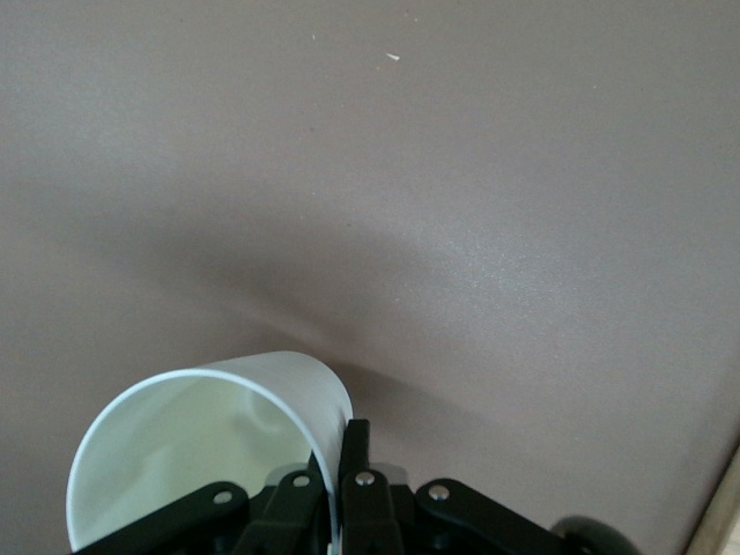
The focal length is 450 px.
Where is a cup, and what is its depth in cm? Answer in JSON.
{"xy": [237, 419], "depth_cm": 19.5}
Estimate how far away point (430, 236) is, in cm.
21.3
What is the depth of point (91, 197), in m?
0.217
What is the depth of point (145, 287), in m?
0.217
